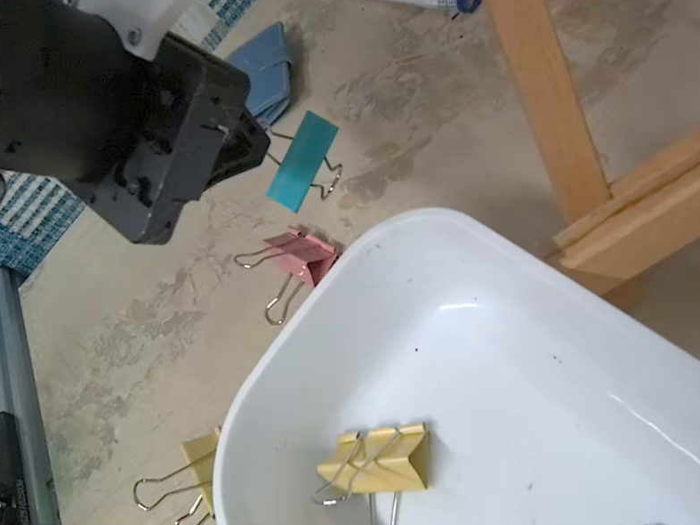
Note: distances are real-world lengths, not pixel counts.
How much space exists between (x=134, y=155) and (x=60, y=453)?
1.116ft

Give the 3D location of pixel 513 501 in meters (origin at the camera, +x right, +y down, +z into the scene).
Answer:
(0.069, 0.093, 0.259)

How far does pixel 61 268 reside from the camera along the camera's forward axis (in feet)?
1.979

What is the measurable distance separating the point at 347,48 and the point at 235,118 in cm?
29.8

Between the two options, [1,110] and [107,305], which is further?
[107,305]

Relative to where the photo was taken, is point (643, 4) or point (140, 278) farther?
point (140, 278)

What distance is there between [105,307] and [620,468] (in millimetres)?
429

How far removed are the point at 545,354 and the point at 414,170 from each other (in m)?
0.148

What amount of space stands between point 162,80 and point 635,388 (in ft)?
0.682

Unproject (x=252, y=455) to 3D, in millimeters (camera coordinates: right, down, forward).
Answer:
(-46, 83, 287)

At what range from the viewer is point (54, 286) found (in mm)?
594

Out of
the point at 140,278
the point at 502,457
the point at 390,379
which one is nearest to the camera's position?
the point at 502,457

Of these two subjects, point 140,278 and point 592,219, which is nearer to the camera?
point 592,219

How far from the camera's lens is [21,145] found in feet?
0.587

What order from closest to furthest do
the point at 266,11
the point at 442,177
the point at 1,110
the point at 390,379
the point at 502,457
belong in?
the point at 1,110 < the point at 502,457 < the point at 390,379 < the point at 442,177 < the point at 266,11

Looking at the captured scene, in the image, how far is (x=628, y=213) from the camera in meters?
0.226

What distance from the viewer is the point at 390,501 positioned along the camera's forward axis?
0.950ft

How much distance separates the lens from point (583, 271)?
22.6 cm

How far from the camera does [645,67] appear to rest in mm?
317

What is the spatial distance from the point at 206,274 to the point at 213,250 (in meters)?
0.020

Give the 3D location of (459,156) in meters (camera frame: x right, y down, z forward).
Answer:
(0.067, -0.062, 0.366)

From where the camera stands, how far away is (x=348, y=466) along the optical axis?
0.955 feet

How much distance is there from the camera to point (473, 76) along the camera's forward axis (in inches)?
15.29
